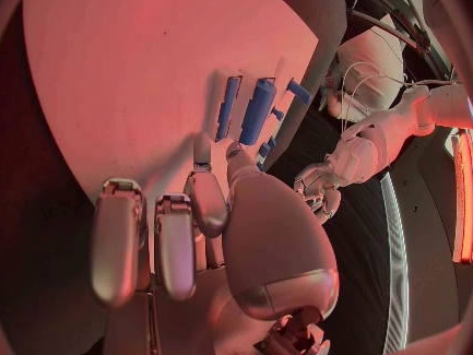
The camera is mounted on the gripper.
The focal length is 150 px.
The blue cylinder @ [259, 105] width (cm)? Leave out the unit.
2.1
